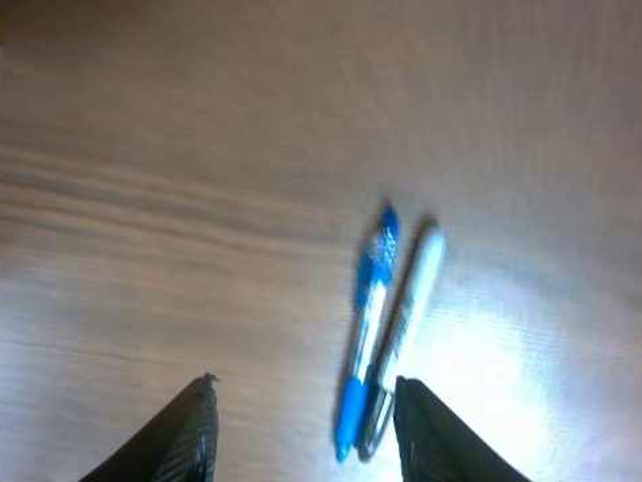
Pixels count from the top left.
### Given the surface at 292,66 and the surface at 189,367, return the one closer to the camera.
the surface at 292,66

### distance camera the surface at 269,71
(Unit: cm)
19.2 centimetres

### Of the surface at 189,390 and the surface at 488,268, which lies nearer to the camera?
the surface at 189,390

